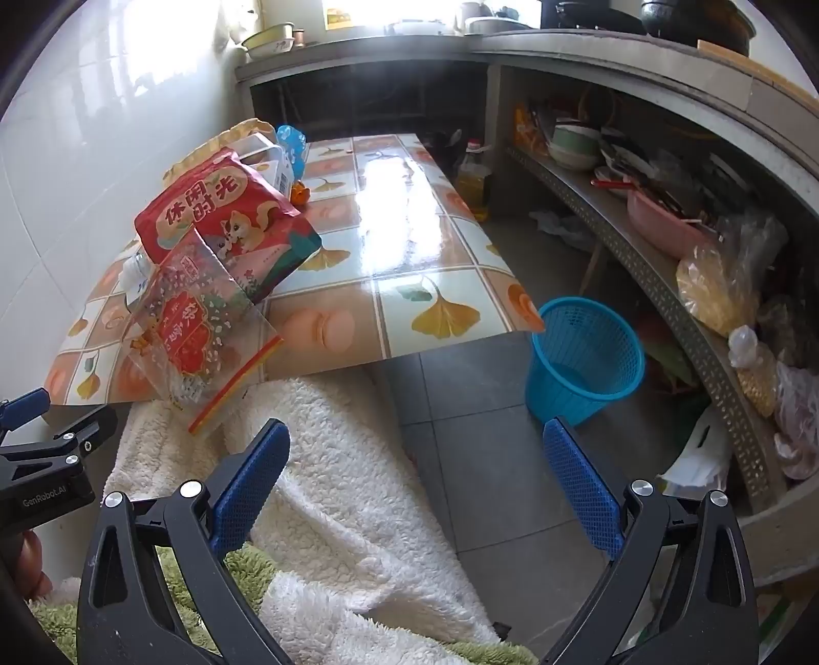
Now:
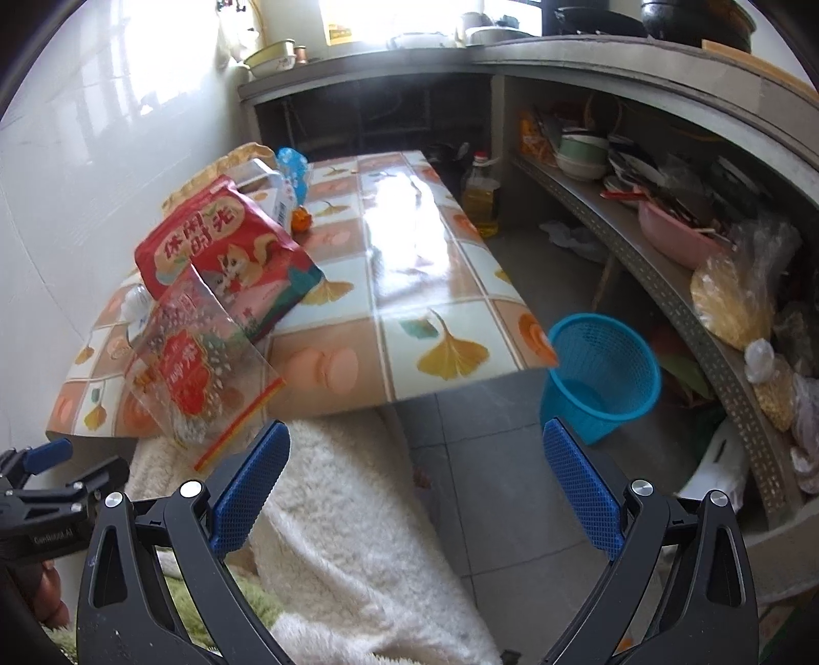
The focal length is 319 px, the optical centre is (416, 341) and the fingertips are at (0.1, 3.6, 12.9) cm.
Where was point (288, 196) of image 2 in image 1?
[288, 169]
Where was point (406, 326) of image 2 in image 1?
[401, 289]
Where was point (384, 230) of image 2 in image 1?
[379, 206]
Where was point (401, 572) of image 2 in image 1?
[395, 527]
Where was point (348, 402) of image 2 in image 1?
[344, 360]
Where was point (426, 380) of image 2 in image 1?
[420, 339]
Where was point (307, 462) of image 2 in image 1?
[304, 417]
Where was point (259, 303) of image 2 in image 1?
[260, 265]
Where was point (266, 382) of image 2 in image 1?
[264, 341]
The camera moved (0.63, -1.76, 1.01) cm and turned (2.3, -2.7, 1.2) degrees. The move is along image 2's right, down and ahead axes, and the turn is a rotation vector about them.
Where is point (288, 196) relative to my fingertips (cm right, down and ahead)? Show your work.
Same point in image 1: (288, 169)
Lens distortion: too large to triangulate
Depth by eye: about 27.6 cm
Right of the camera: about -12.8 cm
Down from the camera: about -14.6 cm
Offset = (right, down, depth) - fingertips = (-12.8, -14.6, 27.6) - (0.1, 3.6, 12.9) = (-12.9, -18.2, 14.7) cm
Is that point where the fingertips would close? no
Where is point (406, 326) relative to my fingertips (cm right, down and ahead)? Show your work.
Same point in image 1: (401, 289)
Lens distortion: small
Without the rotation = (401, 289) rotated by (-2.3, 2.7, -1.2) degrees = (415, 302)
Shift in y = 302 - 326 = -24 px
Pixels from centre = 302 - 341 = -39 px
Depth = (focal length * move down - pixels from centre * move ahead) / shift = (319 * (-1.76) - (-39) * 1.01) / (-24) = (-561.44 - (-39.39)) / (-24) = -522.05 / (-24) = 21.8 cm
Right of the camera = (x - centre x) * depth / focal length = (406 - 416) * 21.8 / 319 = -0.7 cm
Down from the camera = (y - centre y) * depth / focal length = (326 - 341) * 21.8 / 319 = -1.0 cm
Offset = (right, down, depth) - fingertips = (-0.7, -1.0, 21.8) - (0.1, 3.6, 12.9) = (-0.8, -4.6, 8.9) cm
Is that point where the fingertips would close? no
